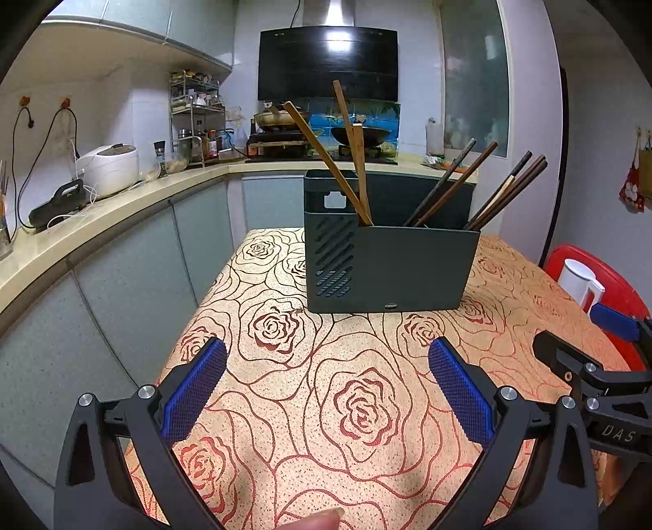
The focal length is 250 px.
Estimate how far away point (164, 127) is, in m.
0.962
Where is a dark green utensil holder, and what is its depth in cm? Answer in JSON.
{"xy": [383, 267], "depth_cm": 27.6}
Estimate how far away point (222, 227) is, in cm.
109.3
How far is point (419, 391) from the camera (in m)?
0.204
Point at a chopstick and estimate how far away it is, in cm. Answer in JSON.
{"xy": [288, 105], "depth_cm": 16.3}
